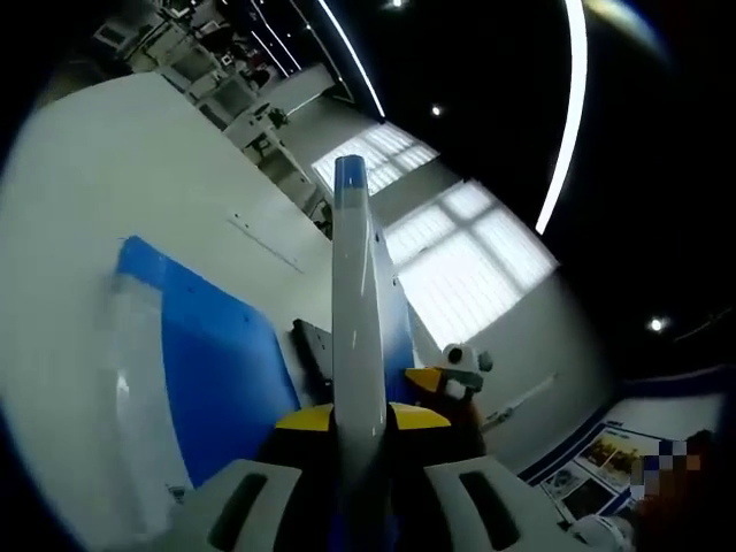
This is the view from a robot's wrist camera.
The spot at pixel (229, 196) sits 18.1 inches from the camera.
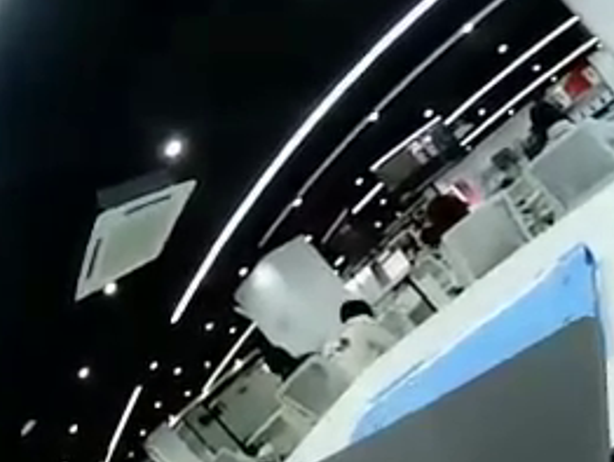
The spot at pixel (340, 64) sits 171.1 inches from the camera.
